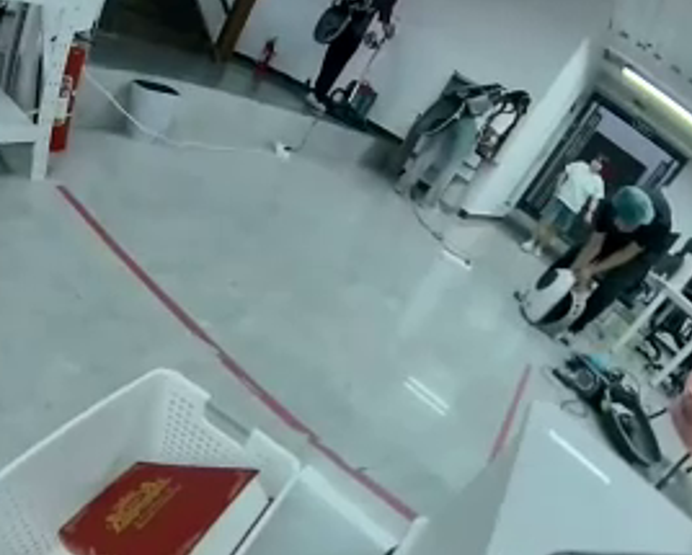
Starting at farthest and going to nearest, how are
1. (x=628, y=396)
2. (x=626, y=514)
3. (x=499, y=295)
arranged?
(x=499, y=295) → (x=628, y=396) → (x=626, y=514)

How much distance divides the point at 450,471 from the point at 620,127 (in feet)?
19.752

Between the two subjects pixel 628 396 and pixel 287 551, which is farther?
pixel 628 396

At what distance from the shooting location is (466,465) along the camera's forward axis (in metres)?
0.909

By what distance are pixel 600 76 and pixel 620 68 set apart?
65.1 cm

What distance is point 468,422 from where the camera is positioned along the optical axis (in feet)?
3.559

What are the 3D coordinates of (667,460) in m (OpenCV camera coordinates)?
(1.737, 0.920, 1.495)

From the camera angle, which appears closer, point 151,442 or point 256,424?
point 151,442

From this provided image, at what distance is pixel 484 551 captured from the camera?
0.224 m

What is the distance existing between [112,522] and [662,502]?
29.41 inches

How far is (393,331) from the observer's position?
1.375m

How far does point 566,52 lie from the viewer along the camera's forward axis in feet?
11.525

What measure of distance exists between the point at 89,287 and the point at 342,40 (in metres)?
3.692

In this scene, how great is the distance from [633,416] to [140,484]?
1957 millimetres

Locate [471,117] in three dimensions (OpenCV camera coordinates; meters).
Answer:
(1.008, -1.408, 3.250)

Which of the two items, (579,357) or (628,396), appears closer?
(628,396)

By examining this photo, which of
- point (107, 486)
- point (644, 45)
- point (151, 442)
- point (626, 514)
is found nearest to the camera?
point (626, 514)

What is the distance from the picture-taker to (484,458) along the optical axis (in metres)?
0.966

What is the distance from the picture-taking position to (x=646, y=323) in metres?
3.452

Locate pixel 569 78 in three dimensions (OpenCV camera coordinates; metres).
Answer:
(2.352, -2.383, 3.917)

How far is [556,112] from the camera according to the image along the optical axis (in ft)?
14.475

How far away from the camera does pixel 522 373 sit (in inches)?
61.91

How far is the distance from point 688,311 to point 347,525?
319.0cm
